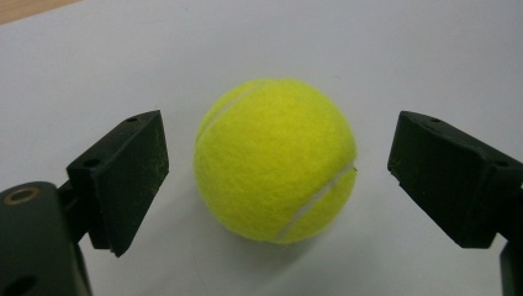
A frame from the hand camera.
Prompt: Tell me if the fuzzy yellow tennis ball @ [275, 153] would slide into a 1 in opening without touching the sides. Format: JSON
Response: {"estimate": false}

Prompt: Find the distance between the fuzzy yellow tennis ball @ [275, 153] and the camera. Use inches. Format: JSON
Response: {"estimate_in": 3}

